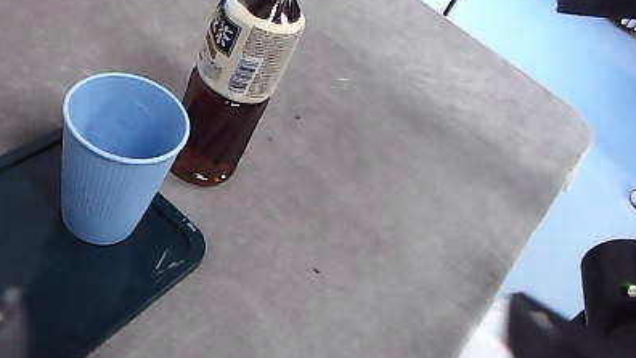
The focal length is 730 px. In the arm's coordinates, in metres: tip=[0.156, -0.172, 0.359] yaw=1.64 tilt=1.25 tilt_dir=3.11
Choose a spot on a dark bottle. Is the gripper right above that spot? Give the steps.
Dark bottle: pixel (240, 73)
Where the gripper would land: below the image
Offset right in the image ≈ 0.041 m
Offset up in the image ≈ 0.379 m
Image right, in the arm's axes = (cos(yaw), sin(yaw)) = (cos(1.64), sin(1.64)) = (-0.069, 0.998)
Image up, in the arm's axes = (-sin(yaw), cos(yaw)) = (-0.998, -0.069)
Move = offset right × image right + offset up × image up = 0.041 × (-0.069, 0.998) + 0.379 × (-0.998, -0.069) = (-0.381, 0.015) m
Target = tip + move = (0.156, -0.172) + (-0.381, 0.015) = (-0.225, -0.157) m
Distance to move = √((-0.381)² + 0.015²) = 0.381 m
Lined up (within 0.02 m)? 0.381 ≥ 0.02, so no
